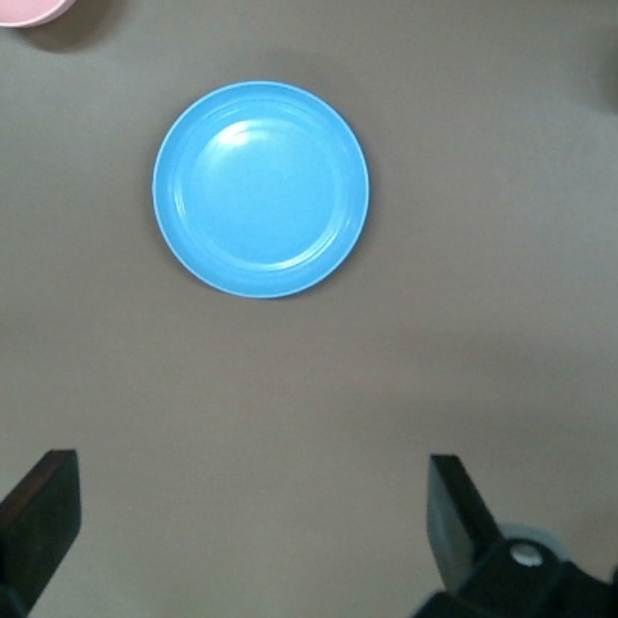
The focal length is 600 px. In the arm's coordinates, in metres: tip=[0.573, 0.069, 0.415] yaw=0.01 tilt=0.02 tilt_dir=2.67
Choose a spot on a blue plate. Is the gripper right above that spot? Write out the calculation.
Blue plate: at (261, 180)
Spot straight below the gripper: (291, 270)
Error right in the picture: about -0.027 m
Error up in the picture: about 0.085 m
Picture right, in the arm's axes = (cos(yaw), sin(yaw)) = (cos(0.01), sin(0.01)) = (1.000, 0.010)
Picture up, in the arm's axes = (-sin(yaw), cos(yaw)) = (-0.010, 1.000)
Move = error right * picture right + error up * picture up = -0.027 * (1.000, 0.010) + 0.085 * (-0.010, 1.000) = (-0.028, 0.085) m
Goal = tip + move = (0.573, 0.069) + (-0.028, 0.085) = (0.545, 0.154) m
Distance to move = sqrt((-0.028)^2 + 0.085^2) = 0.089 m
Lined up (within 0.02 m)? 0.089 >= 0.02, so no
